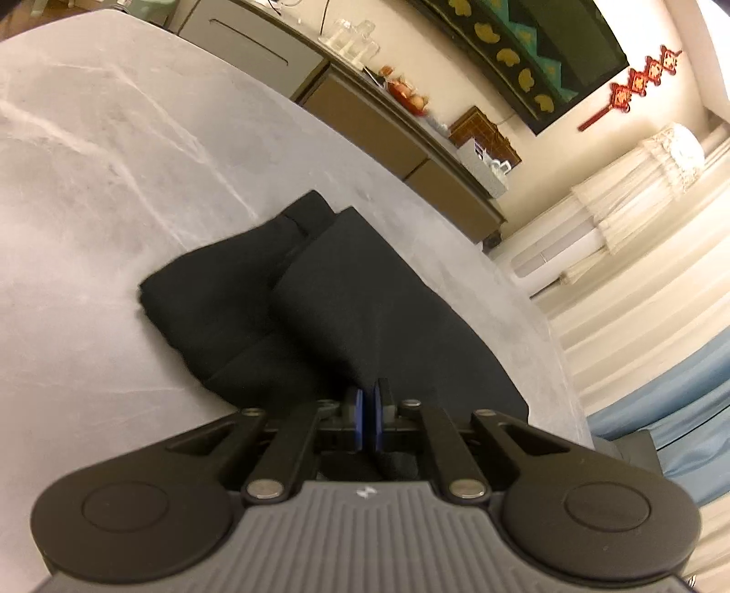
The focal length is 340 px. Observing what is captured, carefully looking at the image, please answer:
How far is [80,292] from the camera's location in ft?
0.396

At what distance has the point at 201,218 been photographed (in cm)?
20.3

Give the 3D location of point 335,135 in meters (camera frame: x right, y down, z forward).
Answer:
(-0.050, -0.252, 0.453)

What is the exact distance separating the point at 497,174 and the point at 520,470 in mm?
1616

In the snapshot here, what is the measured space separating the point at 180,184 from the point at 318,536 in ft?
0.774

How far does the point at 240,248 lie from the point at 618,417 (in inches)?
80.15

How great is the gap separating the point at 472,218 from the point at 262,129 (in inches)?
57.08

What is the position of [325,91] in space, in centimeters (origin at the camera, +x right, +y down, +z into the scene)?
(-16.4, -82.6, 109.8)

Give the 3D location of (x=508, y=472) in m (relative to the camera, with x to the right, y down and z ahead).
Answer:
(0.032, 0.038, 0.065)

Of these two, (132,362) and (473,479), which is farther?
(132,362)

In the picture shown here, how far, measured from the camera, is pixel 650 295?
140.8cm

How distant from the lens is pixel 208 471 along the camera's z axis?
6.1cm

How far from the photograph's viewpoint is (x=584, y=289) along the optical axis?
175.5 cm

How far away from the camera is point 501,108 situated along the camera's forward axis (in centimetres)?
148.3

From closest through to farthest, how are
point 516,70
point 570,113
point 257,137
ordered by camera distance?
1. point 257,137
2. point 516,70
3. point 570,113

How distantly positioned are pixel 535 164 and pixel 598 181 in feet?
1.347

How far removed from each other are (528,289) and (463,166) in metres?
0.956

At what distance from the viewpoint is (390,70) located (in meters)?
1.291

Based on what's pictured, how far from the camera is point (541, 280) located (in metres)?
1.873

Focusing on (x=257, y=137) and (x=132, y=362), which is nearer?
(x=132, y=362)

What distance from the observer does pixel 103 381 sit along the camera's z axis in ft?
0.368

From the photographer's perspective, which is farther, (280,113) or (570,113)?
(570,113)

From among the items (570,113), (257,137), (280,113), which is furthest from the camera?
(570,113)
